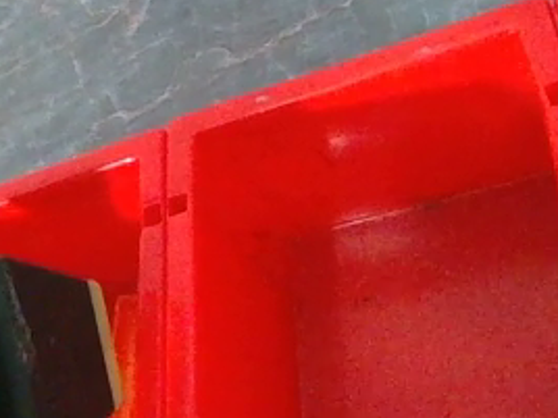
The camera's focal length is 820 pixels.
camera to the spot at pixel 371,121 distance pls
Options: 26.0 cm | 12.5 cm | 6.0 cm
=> 26.0 cm
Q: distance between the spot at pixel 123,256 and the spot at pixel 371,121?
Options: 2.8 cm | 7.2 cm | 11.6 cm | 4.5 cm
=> 11.6 cm
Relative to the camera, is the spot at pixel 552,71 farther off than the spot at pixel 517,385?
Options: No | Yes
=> No
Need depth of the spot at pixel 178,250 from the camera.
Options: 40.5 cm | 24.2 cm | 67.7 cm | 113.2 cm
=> 24.2 cm
